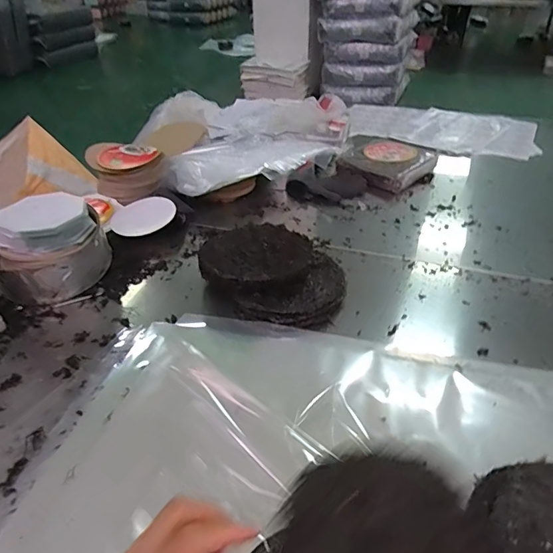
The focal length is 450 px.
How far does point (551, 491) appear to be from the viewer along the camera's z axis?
0.48 meters

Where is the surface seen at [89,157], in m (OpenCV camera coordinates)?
(-0.408, -0.260, 0.992)

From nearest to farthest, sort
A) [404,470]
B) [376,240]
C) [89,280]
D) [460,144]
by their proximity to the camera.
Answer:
[404,470] < [89,280] < [376,240] < [460,144]

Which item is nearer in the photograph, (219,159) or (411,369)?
(411,369)

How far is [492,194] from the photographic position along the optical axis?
3.582 ft

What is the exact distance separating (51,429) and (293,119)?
1179 mm

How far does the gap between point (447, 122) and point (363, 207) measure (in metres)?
0.66

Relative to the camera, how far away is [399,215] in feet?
3.36

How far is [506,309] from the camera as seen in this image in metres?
0.77

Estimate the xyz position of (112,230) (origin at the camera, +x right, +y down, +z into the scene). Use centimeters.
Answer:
(-33.2, -9.4, 92.3)

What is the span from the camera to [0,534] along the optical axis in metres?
0.47

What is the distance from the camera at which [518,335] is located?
721mm

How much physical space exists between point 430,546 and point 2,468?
0.48 meters

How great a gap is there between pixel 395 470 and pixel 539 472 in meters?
0.22

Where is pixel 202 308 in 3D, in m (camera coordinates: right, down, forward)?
(-0.129, 0.055, 0.793)

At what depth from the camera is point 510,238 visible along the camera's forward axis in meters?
0.94

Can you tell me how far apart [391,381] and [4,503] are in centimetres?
48.7

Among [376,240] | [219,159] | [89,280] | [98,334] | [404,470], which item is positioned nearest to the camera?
[404,470]

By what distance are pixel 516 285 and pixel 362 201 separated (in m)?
0.40

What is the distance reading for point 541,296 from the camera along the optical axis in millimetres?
799

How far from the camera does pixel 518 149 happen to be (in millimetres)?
1297

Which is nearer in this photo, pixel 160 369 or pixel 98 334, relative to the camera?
pixel 160 369

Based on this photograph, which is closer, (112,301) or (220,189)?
(112,301)
